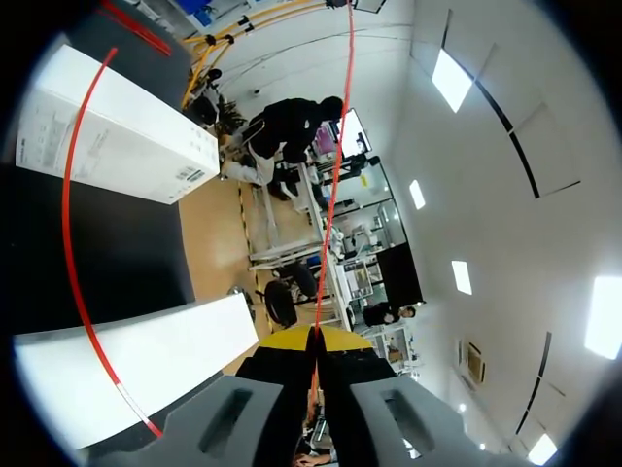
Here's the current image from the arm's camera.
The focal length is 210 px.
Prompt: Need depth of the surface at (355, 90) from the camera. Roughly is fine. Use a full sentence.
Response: In camera coordinates, the surface at (355, 90) has a depth of 2.6 m.

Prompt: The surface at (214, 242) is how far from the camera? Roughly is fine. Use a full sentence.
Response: The surface at (214, 242) has a depth from the camera of 1.4 m.

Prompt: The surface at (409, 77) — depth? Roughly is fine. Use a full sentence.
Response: Looking through the camera, the surface at (409, 77) is about 2.3 m away.

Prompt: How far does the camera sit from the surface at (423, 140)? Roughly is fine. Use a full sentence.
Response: The surface at (423, 140) appears at a camera distance of 3.0 m.

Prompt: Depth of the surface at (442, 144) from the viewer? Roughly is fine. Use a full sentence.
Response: Along the camera's viewing axis, the surface at (442, 144) is 2.4 m out.

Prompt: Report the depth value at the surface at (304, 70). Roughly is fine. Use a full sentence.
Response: The distance between the lens and the surface at (304, 70) is 2.0 m.

